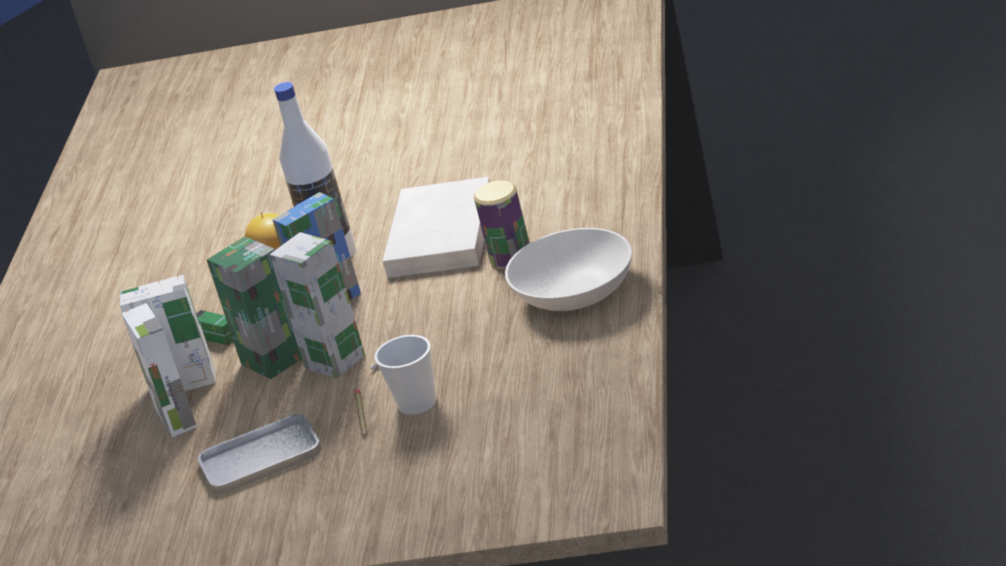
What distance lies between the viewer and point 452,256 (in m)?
3.463

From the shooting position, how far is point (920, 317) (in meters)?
4.239

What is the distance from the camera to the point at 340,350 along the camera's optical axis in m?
3.278

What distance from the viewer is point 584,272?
3.376 meters

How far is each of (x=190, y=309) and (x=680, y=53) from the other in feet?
4.570

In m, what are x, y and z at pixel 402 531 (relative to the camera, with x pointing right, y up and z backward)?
(-0.130, -0.321, -2.939)

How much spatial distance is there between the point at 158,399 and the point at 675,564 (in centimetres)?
100.7

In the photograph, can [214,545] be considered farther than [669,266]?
No

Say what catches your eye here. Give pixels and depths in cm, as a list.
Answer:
- box (159, 369): 319.1 cm
- bowl (569, 268): 338.7 cm

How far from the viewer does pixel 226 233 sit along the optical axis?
3734mm

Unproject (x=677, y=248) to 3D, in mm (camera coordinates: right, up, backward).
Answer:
(349, 69, -4554)

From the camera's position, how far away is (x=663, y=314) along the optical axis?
3.254m

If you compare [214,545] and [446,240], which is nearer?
[214,545]

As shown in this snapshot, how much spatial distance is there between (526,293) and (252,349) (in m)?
0.409

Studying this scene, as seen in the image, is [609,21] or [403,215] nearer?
[403,215]

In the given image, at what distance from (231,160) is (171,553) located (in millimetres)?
1109

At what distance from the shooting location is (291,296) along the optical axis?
127.72 inches

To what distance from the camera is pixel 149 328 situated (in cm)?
317.2
